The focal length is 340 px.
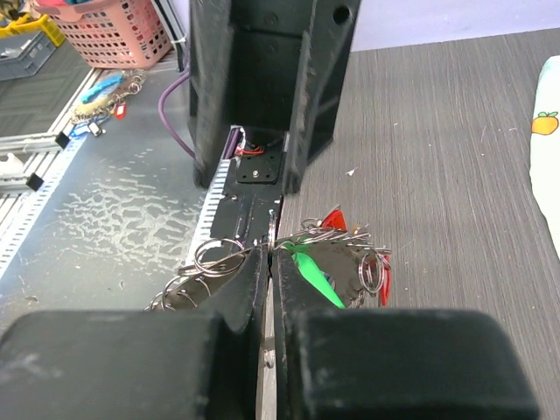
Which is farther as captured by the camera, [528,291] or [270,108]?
[528,291]

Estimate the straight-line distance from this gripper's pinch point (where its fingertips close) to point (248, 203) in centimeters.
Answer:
39.2

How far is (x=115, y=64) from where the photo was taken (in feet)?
2.782

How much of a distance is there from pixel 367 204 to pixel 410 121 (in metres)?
0.179

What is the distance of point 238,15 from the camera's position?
0.546 feet

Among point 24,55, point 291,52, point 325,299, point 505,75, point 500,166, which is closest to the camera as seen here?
point 325,299

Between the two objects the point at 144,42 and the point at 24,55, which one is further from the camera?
the point at 24,55

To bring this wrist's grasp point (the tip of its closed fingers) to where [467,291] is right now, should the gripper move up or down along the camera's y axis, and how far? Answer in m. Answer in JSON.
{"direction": "down", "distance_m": 0.073}

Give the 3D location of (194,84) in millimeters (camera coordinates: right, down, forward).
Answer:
(-42, -68, 179)

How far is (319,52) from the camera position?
14.2cm

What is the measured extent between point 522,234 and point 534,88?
27.6cm

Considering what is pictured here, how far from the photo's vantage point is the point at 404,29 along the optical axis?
0.681m

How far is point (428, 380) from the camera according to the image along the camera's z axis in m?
0.030

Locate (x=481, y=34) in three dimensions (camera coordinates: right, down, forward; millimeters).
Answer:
(389, -338, 641)

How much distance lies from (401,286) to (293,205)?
192 millimetres

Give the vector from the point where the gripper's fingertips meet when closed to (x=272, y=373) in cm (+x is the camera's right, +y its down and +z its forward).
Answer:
(-0.1, 16.7, 24.7)

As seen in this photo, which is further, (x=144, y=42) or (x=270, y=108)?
(x=144, y=42)

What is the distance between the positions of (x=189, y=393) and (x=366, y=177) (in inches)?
20.07

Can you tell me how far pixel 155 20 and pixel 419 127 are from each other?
0.645 m

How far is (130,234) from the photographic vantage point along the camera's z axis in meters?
0.556

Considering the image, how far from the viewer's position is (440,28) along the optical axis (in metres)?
0.668

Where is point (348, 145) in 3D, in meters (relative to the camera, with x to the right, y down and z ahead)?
(0.120, -0.111, 0.561)

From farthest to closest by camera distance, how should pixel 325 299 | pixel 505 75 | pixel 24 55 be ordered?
pixel 24 55
pixel 505 75
pixel 325 299

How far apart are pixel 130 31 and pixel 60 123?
26.4 centimetres

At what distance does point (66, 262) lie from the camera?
1.821 feet

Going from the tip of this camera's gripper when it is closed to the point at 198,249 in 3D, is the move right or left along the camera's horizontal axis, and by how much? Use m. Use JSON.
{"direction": "left", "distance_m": 0.110}

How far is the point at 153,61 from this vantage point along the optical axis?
83.3 cm
